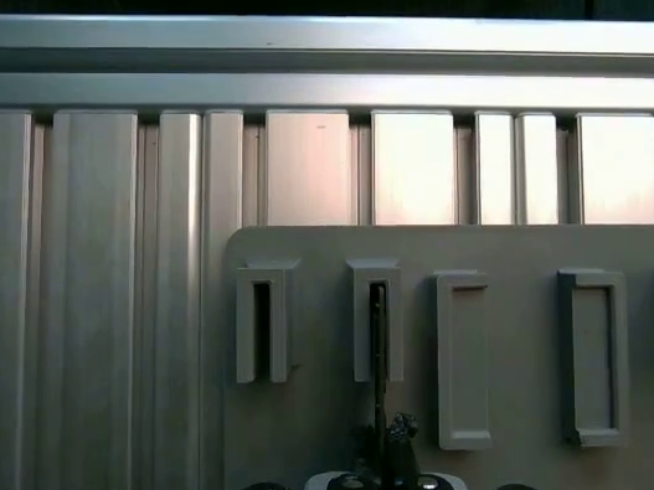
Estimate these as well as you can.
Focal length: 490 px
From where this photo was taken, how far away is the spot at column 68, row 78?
roughly 18.5 cm
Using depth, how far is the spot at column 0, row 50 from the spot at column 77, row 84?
roughly 3.2 cm
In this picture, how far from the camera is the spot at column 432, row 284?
roughly 17.4 cm
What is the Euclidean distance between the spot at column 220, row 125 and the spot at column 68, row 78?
roughly 5.9 cm
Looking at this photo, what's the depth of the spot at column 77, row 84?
roughly 18.5 cm
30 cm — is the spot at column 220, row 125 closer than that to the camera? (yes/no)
yes
